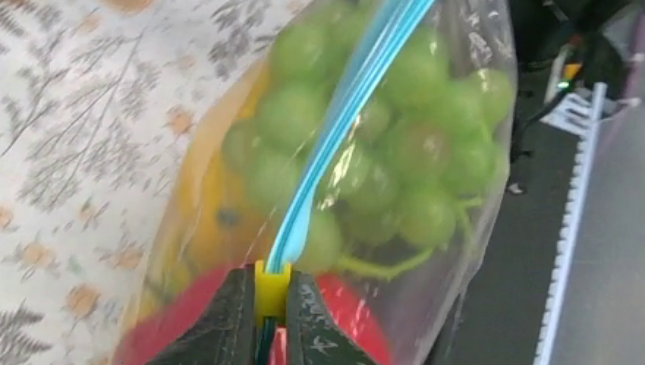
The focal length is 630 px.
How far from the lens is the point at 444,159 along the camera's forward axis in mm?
184

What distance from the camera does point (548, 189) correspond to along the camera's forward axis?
48.1cm

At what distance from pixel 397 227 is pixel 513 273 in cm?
29.8

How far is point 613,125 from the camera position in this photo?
52.1 centimetres

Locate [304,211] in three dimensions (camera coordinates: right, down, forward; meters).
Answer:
(-0.004, 0.007, 0.140)

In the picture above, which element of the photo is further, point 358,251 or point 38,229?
point 38,229

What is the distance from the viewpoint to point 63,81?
42.9cm

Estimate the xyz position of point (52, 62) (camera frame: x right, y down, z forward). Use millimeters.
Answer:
(-190, -84, 432)

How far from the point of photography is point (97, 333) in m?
0.374

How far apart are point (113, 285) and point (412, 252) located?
260 mm

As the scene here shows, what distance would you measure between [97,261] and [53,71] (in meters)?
0.141

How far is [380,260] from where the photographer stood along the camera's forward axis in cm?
17.9

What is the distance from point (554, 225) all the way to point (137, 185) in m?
0.300

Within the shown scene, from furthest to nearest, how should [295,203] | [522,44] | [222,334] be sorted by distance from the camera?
1. [522,44]
2. [295,203]
3. [222,334]

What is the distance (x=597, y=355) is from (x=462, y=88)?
0.332 meters

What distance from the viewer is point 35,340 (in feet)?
1.194

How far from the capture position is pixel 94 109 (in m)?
0.427

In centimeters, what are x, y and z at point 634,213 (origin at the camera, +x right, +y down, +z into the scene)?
(23.6, 2.4, 49.4)

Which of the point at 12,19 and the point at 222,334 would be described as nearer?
the point at 222,334

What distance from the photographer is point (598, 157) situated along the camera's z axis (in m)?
0.506

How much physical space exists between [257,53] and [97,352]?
0.788 ft

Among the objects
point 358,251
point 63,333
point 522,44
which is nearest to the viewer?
point 358,251
